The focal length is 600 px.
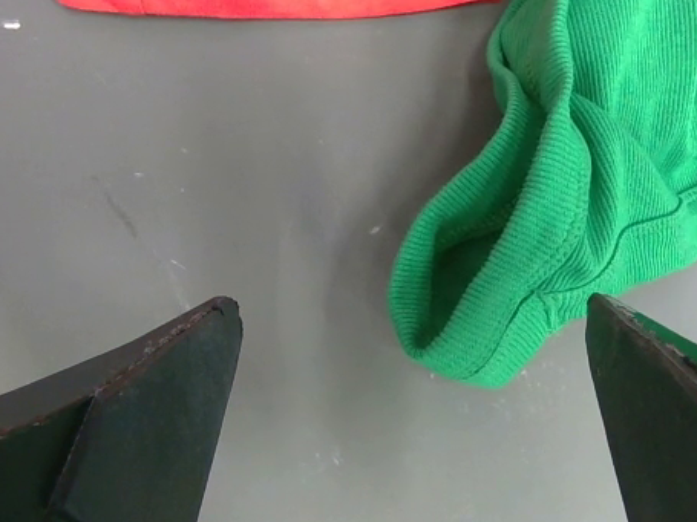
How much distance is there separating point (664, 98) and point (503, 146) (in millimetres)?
71

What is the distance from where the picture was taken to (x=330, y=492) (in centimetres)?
19.4

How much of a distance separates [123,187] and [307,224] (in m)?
0.055

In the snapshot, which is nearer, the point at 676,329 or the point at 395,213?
the point at 395,213

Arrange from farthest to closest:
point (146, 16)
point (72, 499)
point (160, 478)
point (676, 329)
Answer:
point (676, 329), point (146, 16), point (160, 478), point (72, 499)

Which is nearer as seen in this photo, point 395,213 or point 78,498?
point 78,498

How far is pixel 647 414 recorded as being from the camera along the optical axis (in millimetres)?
106

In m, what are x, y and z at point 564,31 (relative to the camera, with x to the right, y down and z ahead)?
(0.060, -0.064, 0.159)

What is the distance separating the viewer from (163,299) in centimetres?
18.3

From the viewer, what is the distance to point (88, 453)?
0.086 m

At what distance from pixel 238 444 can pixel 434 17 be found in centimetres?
15.2

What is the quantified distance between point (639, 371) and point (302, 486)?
119 mm

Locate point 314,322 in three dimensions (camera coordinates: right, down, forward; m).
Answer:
(-0.010, 0.019, 0.192)

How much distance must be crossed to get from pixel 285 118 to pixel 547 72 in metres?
0.080

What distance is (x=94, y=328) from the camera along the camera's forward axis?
180 mm

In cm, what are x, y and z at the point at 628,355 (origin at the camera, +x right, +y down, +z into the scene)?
(5.6, 1.9, 11.5)

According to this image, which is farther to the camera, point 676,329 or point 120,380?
point 676,329

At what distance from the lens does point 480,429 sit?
0.666 feet

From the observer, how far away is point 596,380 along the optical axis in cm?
13.7

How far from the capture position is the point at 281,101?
188 millimetres

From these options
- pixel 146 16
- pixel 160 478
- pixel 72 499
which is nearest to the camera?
pixel 72 499

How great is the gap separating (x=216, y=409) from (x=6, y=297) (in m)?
0.079

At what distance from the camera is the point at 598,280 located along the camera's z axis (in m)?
0.172
